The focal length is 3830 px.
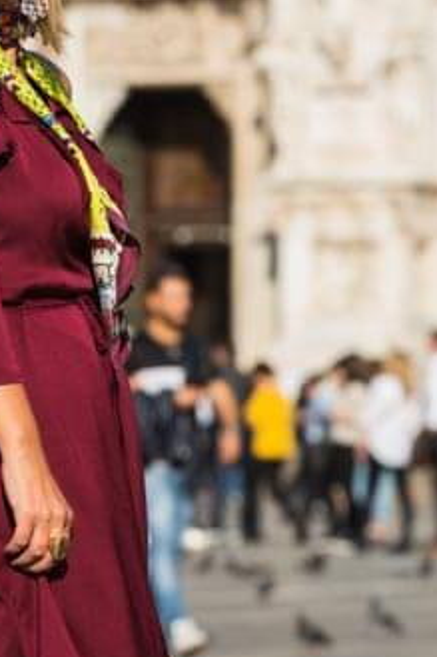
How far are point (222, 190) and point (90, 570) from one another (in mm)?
38095

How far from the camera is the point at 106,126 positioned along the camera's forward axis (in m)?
43.4

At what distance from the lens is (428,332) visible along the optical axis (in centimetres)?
4054

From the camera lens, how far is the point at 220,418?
2800 centimetres

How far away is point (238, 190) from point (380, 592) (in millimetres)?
20236

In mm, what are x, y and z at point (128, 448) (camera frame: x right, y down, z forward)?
(-133, 177, 5657)

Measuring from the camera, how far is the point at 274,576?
23.1 m

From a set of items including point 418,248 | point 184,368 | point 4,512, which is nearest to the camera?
point 4,512

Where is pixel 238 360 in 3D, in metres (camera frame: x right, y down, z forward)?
(0.22, 0.35, 41.72)

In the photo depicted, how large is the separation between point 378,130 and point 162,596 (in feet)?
78.3

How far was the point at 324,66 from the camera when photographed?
40345 mm

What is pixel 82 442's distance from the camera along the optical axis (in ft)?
18.3

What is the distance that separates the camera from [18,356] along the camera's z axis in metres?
5.56

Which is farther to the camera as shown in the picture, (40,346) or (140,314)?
(140,314)

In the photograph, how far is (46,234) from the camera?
5627 millimetres

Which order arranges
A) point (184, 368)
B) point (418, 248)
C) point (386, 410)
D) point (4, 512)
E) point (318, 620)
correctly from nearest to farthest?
point (4, 512) → point (184, 368) → point (318, 620) → point (386, 410) → point (418, 248)

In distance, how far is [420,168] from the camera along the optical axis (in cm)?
4050

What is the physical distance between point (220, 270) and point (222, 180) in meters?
1.04

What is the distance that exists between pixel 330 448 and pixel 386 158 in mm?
11629

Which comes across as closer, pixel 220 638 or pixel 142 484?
pixel 142 484

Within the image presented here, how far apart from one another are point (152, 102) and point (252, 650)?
87.8 feet

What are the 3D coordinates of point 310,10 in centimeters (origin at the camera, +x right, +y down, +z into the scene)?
(97, -334, 4053)

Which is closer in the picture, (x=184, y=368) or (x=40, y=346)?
(x=40, y=346)
